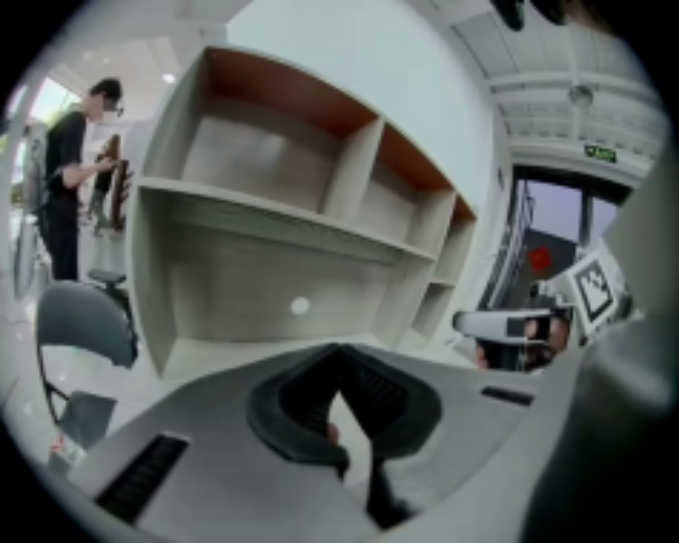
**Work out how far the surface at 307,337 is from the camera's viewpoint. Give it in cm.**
45.8 cm

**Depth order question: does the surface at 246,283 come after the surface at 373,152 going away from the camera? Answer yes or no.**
yes

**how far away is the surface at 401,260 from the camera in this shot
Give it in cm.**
51.7 cm

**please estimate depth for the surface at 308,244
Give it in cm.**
35.1 cm

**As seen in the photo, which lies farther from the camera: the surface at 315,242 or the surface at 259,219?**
the surface at 315,242

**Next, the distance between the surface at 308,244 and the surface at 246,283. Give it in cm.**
16.5 cm

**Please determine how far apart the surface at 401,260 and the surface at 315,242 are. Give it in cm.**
30.9 cm

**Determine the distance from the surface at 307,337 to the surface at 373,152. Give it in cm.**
48.9 cm

